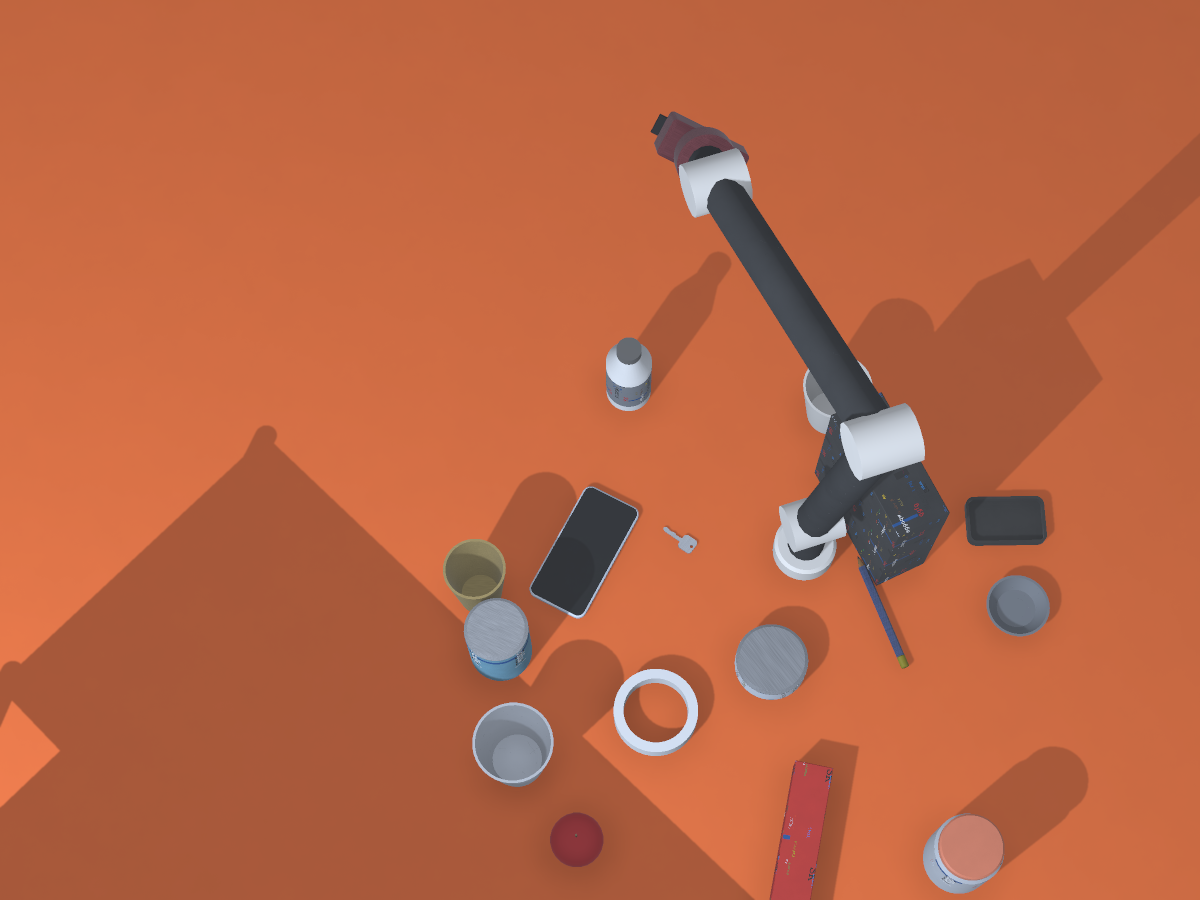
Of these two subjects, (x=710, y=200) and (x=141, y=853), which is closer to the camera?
(x=710, y=200)

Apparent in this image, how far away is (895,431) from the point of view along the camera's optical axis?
1.786 metres

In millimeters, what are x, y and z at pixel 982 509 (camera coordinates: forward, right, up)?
(2384, 467, -73)

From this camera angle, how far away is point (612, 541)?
2369 millimetres

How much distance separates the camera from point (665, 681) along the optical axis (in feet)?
7.555

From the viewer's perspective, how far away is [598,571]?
2.357 m

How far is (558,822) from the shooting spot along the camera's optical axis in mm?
2223

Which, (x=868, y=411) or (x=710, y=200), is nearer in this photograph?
(x=868, y=411)

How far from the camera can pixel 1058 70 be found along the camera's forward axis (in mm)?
2591

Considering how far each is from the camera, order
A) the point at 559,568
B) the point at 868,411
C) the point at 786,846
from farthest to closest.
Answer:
the point at 559,568
the point at 786,846
the point at 868,411

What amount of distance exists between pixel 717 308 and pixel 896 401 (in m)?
0.255

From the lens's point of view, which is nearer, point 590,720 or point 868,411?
point 868,411

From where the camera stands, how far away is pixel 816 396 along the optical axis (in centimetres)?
243.4

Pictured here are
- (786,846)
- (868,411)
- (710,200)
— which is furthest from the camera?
(786,846)

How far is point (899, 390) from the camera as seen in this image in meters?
2.440

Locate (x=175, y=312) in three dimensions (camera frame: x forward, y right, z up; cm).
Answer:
(248.6, -54.0, 17.5)

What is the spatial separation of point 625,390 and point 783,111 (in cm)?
47.6

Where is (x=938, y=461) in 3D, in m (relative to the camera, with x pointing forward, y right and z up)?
(2.408, 0.417, -0.014)

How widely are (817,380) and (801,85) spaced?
2.753ft

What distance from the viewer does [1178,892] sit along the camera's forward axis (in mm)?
2231

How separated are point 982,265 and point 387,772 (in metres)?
0.982

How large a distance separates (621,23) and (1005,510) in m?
0.831

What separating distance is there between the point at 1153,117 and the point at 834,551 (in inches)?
29.54
